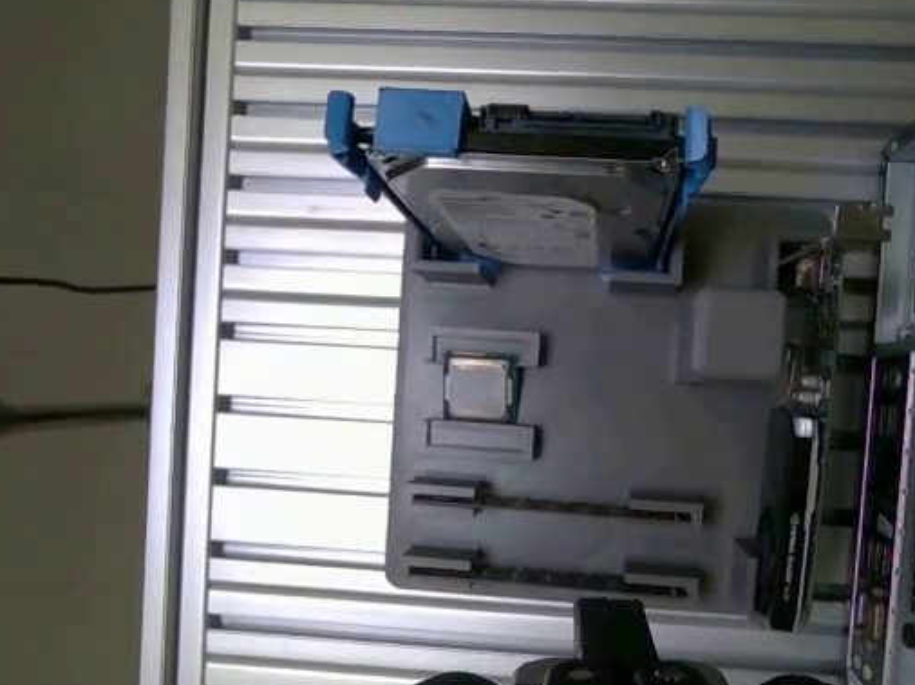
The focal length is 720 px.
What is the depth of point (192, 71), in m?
0.379
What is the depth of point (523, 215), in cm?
27.1
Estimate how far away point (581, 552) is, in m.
0.365
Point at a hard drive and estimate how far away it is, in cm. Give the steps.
Position in the image: (505, 185)
Opposite edges: (351, 172), (690, 196)
Apparent size = √((690 − 351)² + (196 − 172)²) = 340 px
Actual size ≈ 11.3 cm
Distance from the camera = focal length × actual size / apparent size = 720 × 11.3 / 340 = 23.9 cm
